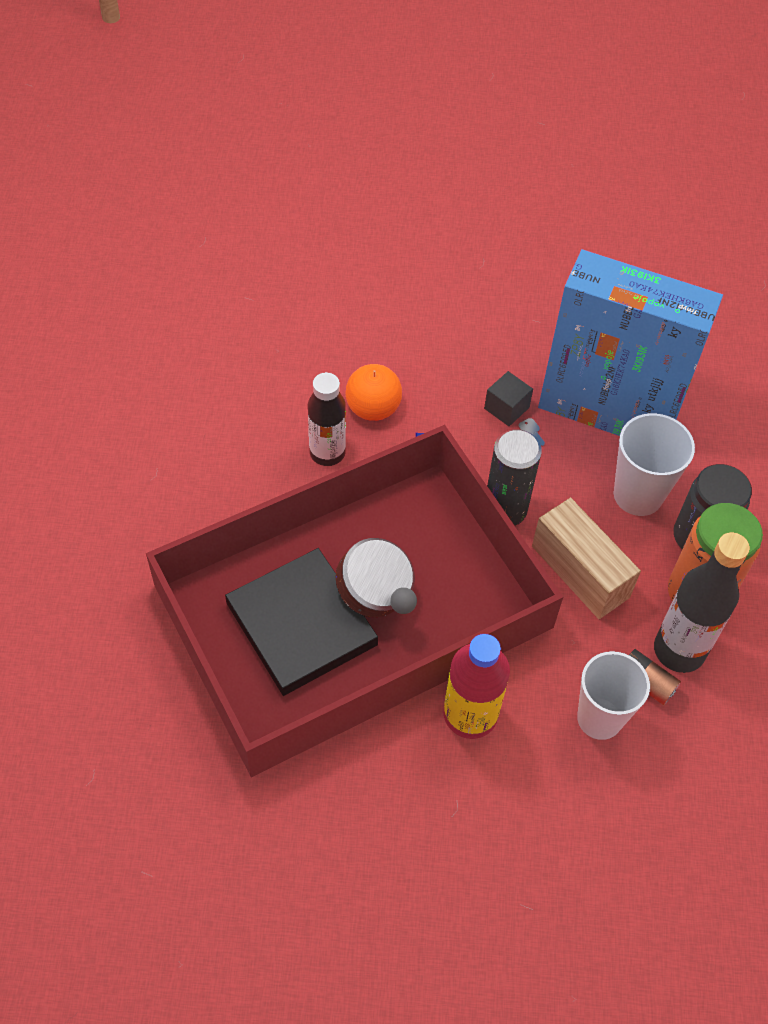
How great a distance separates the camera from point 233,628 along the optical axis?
4.664ft

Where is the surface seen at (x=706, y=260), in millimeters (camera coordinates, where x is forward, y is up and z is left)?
(1742, 348, -446)

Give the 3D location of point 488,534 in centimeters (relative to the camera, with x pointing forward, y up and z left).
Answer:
(148.6, -2.7, -12.3)

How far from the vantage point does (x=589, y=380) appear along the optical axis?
1517 mm

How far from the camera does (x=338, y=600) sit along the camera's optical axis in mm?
1418

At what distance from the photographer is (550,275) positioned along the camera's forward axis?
5.640ft

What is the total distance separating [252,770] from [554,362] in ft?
1.967

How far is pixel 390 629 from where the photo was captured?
1.426 m

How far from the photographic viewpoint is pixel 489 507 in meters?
1.447

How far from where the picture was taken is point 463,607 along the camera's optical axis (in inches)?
56.83

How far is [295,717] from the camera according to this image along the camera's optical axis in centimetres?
136.7

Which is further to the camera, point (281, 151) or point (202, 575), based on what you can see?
point (281, 151)

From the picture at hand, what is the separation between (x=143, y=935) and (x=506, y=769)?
0.408 metres

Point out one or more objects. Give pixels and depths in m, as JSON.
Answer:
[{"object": "block", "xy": [585, 558], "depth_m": 1.410}, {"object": "key", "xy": [531, 428], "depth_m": 1.579}]

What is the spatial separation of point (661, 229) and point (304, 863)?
3.325ft

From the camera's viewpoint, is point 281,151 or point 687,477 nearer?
point 687,477

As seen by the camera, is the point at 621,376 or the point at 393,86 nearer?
the point at 621,376

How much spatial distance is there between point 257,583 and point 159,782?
0.245 m
